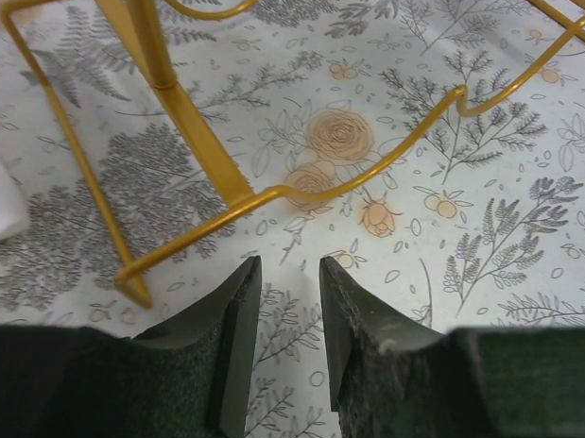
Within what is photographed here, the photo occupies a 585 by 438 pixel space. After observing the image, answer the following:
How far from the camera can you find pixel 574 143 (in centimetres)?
22.3

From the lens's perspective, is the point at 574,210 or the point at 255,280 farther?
the point at 574,210

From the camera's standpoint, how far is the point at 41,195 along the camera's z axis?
18.5 centimetres

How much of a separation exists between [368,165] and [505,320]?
4.02 inches

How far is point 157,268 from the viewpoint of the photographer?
0.172 metres

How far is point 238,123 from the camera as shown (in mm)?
213

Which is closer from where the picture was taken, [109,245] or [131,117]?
[109,245]

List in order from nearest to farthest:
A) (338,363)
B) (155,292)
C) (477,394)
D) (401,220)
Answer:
(477,394) < (338,363) < (155,292) < (401,220)

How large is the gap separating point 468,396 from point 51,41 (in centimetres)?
29.3

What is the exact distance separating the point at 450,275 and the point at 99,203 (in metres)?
0.176

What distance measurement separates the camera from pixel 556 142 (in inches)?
8.75

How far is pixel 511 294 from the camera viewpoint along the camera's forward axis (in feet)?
0.580

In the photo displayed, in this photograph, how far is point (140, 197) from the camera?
0.188 meters

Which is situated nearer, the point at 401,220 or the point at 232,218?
the point at 232,218

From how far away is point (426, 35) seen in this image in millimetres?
259

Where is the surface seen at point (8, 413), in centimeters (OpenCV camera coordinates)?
(-2.4, 1.6, 3.0)

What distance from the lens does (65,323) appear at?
0.520 ft

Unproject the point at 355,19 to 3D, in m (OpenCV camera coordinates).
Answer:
(0.045, -0.142, 0.262)

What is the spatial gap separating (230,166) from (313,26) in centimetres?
16.3

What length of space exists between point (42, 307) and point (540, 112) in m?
0.297

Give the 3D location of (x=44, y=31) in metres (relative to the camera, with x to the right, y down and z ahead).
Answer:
(-0.161, -0.122, 0.238)

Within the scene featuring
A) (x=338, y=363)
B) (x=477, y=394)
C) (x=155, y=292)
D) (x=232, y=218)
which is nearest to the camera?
(x=477, y=394)

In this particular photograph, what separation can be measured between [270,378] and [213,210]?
0.276 ft
